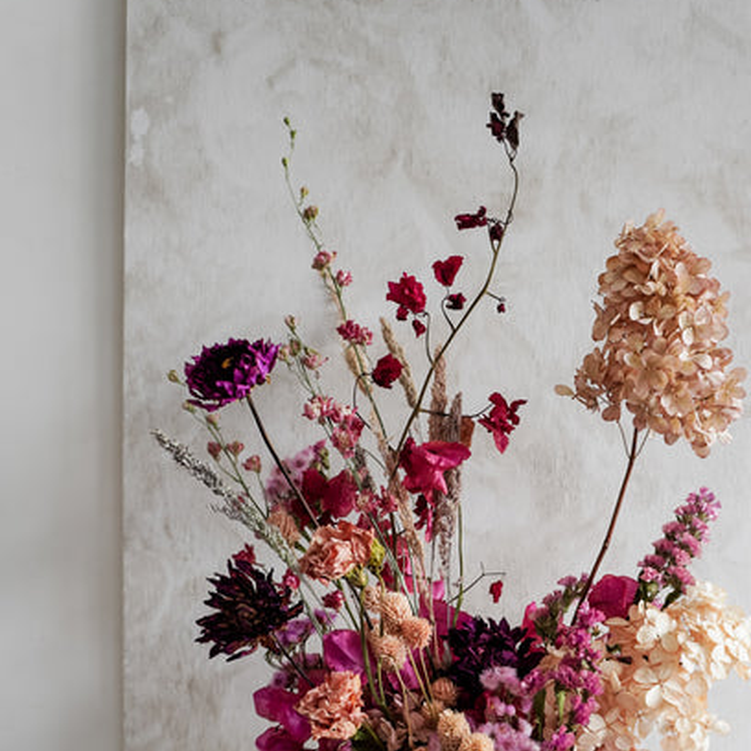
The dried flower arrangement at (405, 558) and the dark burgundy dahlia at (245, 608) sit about 13.3 centimetres from each other.
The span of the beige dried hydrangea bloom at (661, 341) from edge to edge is 11.7 centimetres.
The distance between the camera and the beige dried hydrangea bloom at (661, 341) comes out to 106.9 centimetres.
